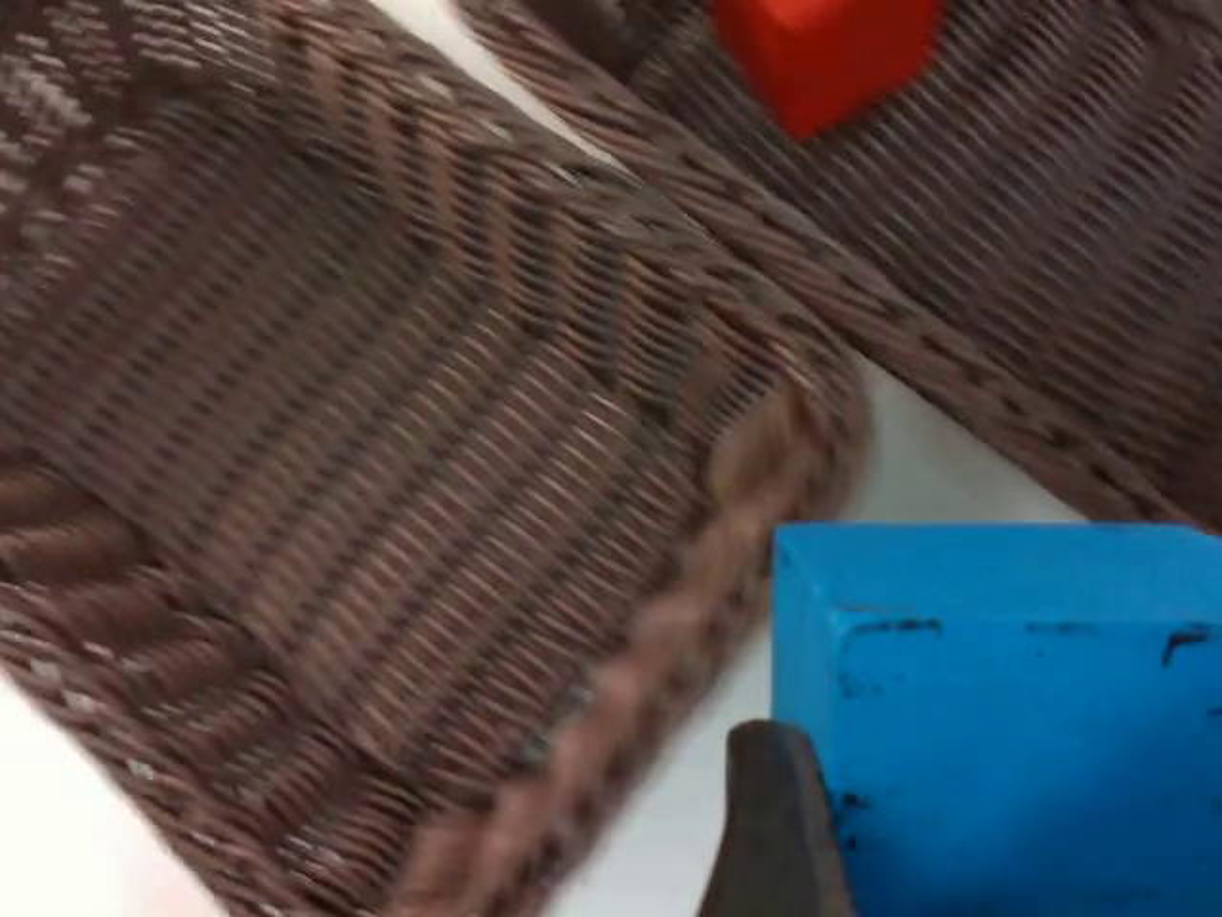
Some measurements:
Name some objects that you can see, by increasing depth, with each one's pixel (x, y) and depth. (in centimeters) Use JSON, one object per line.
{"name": "red block", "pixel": [816, 63], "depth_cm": 31.6}
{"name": "brown wicker basket", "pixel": [1028, 234], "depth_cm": 33.6}
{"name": "brown wicker basket", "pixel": [388, 467], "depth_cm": 33.7}

